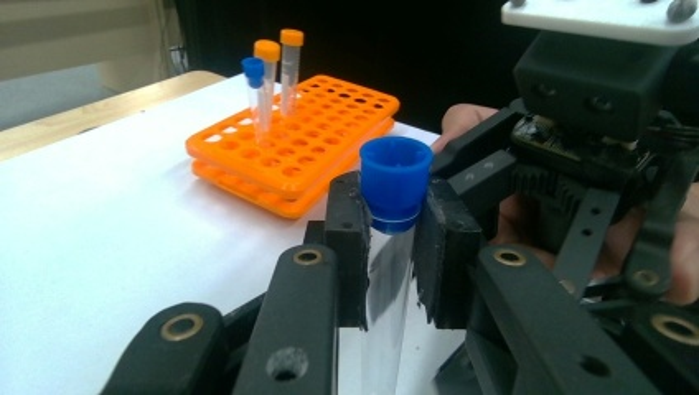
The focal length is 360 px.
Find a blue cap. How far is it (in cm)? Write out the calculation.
Position in the image: (396, 157)
Edge pixels: (396, 137), (396, 232)
Span in pixels = 232 − 137 = 95 px
Physical span ≈ 2.7 cm
Distance from the camera = focal length × physical span / span in pixels = 360 × 2.7 / 95 = 10.2 cm
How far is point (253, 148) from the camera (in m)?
0.319
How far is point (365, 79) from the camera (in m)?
1.142
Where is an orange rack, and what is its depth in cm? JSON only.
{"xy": [277, 170], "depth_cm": 29.7}
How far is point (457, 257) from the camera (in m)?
0.078
